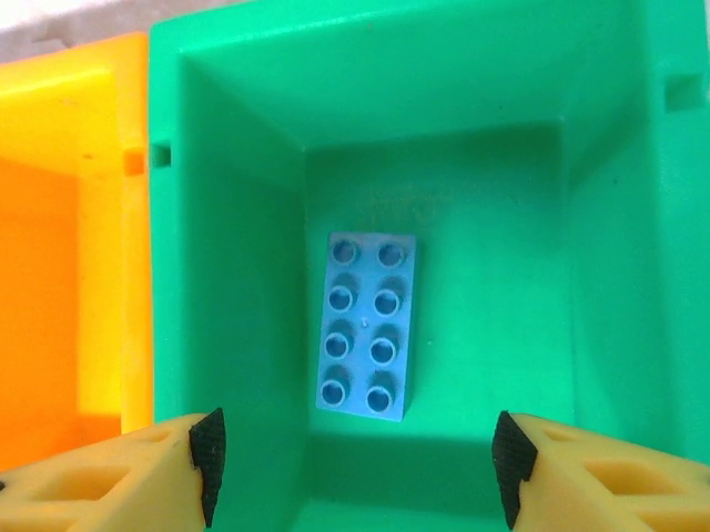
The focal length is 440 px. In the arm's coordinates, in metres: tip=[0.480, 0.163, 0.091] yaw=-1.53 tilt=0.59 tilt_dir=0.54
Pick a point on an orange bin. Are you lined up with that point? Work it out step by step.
Orange bin: pixel (74, 246)
Going straight down, the gripper lands at: (407, 386)
Error right in the image ≈ -0.163 m
Error up in the image ≈ 0.054 m
Image right, in the arm's axes = (cos(yaw), sin(yaw)) = (cos(-1.53), sin(-1.53)) = (0.041, -0.999)
Image up, in the arm's axes = (-sin(yaw), cos(yaw)) = (0.999, 0.041)
Move = error right × image right + error up × image up = -0.163 × (0.041, -0.999) + 0.054 × (0.999, 0.041) = (0.047, 0.165) m
Target = tip + move = (0.480, 0.163) + (0.047, 0.165) = (0.527, 0.328) m
Distance to move = √(0.047² + 0.165²) = 0.172 m
Lined up (within 0.02 m)? 0.172 ≥ 0.02, so no
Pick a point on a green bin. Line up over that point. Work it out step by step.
Green bin: pixel (528, 135)
Going straight down, the gripper lands at: (407, 386)
Error right in the image ≈ 0.042 m
Error up in the image ≈ 0.087 m
Image right, in the arm's axes = (cos(yaw), sin(yaw)) = (cos(-1.53), sin(-1.53)) = (0.041, -0.999)
Image up, in the arm's axes = (-sin(yaw), cos(yaw)) = (0.999, 0.041)
Move = error right × image right + error up × image up = 0.042 × (0.041, -0.999) + 0.087 × (0.999, 0.041) = (0.089, -0.038) m
Target = tip + move = (0.480, 0.163) + (0.089, -0.038) = (0.569, 0.125) m
Distance to move = √(0.089² + (-0.038)²) = 0.097 m
Already lined up (within 0.02 m)? 0.097 ≥ 0.02, so no
